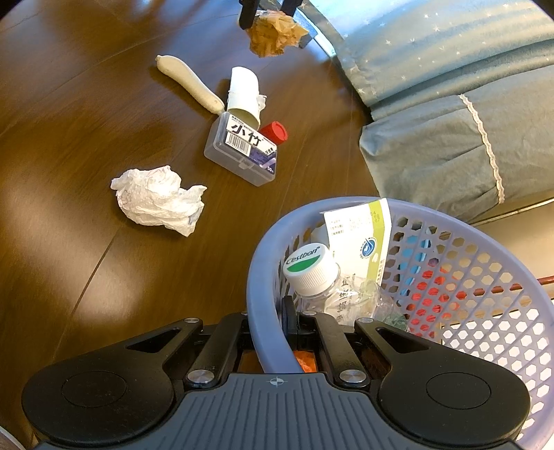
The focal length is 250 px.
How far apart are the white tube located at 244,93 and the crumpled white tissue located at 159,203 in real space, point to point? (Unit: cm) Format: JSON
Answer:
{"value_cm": 19.7}
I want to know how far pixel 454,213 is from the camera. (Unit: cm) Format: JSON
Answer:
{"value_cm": 54.4}
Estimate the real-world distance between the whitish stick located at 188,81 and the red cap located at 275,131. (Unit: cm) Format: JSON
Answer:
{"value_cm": 12.2}
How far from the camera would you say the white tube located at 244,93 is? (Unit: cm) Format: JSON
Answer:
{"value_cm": 27.9}
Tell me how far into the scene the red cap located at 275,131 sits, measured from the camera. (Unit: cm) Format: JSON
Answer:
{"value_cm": 29.3}
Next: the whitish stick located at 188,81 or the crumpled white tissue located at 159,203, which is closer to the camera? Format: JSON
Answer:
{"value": "crumpled white tissue"}
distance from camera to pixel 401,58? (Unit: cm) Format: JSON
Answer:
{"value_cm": 52.7}
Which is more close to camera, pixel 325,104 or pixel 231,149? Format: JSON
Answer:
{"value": "pixel 231,149"}
